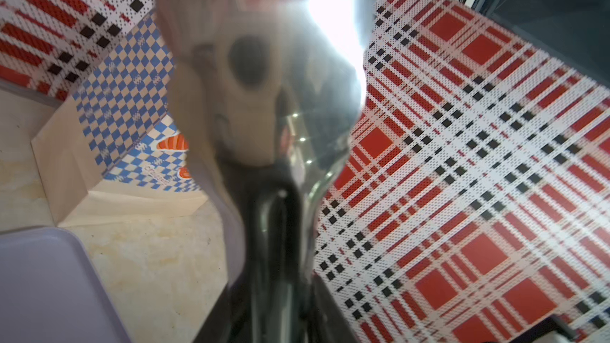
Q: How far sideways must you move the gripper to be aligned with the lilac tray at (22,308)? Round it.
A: left: 26 centimetres
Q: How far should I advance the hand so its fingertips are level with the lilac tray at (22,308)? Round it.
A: around 9 centimetres
